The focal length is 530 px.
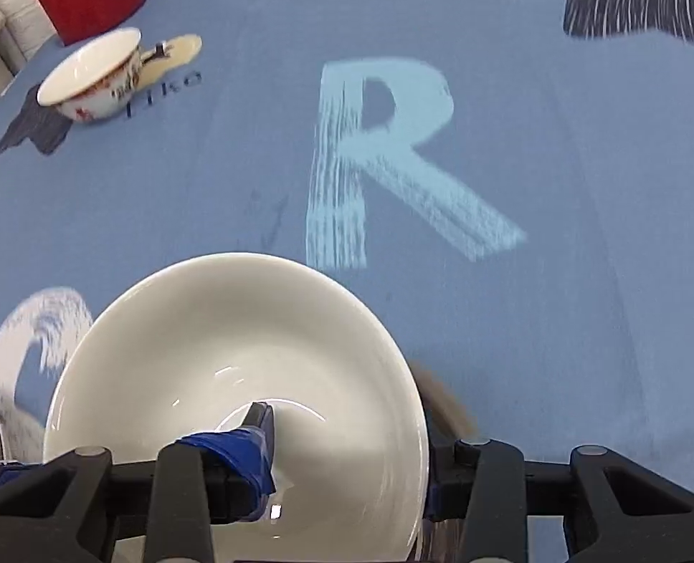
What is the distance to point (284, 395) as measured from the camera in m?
0.149

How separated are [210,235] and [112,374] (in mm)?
187

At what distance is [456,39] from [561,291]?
243mm

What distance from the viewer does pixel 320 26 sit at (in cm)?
44.7

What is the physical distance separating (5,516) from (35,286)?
1.078 ft

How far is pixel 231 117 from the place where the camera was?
39.1cm

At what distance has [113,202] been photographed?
367 millimetres

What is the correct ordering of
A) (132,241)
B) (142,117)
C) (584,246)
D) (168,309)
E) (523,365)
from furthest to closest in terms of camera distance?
(142,117)
(132,241)
(584,246)
(523,365)
(168,309)

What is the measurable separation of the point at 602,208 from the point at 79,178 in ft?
1.280

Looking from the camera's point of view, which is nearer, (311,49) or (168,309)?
(168,309)

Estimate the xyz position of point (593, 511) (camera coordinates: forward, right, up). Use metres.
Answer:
(0.066, 0.036, -0.033)

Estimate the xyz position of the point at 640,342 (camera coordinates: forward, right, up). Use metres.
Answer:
(0.214, 0.132, -0.027)

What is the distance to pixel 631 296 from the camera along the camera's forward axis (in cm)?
22.7

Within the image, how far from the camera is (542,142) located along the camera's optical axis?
0.974 ft

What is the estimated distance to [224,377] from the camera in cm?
15.4

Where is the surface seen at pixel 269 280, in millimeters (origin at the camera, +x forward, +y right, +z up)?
(136, -20, 0)

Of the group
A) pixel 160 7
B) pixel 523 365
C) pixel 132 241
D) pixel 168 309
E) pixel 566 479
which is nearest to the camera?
pixel 566 479

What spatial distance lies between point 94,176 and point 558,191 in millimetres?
347

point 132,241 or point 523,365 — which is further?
point 132,241

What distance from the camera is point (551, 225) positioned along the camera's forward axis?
0.859ft

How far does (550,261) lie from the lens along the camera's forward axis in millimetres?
249

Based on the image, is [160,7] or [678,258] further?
[160,7]

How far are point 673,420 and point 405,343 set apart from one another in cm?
12.7
